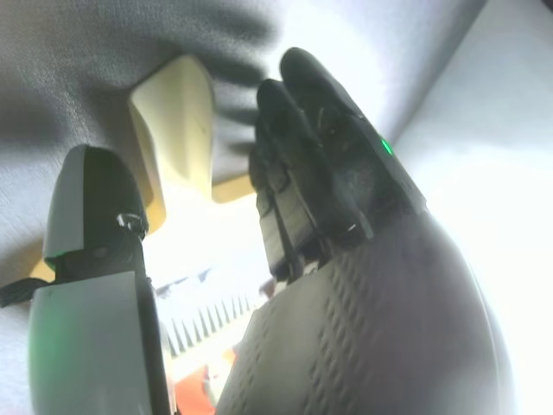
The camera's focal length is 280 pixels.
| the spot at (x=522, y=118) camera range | 9.2 inches. |
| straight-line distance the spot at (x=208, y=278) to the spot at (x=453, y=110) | 11.5 inches. |
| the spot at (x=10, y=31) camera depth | 3.1 inches. |
